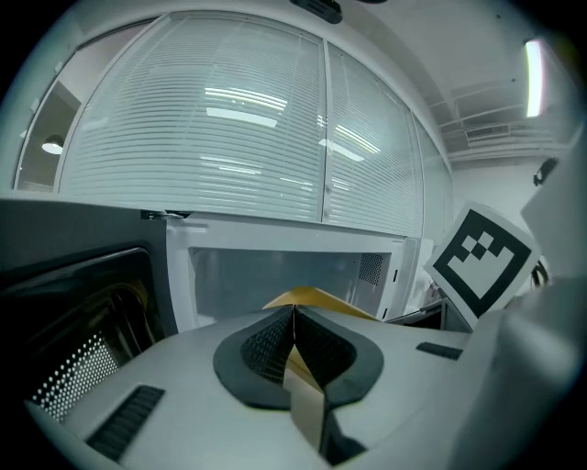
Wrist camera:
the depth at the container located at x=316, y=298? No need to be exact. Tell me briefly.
About 0.20 m from the camera.
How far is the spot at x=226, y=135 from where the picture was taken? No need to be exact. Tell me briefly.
Roughly 0.36 m.
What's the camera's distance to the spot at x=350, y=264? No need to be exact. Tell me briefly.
Depth: 0.29 m.
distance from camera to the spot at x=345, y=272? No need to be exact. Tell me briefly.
Its depth is about 0.30 m.
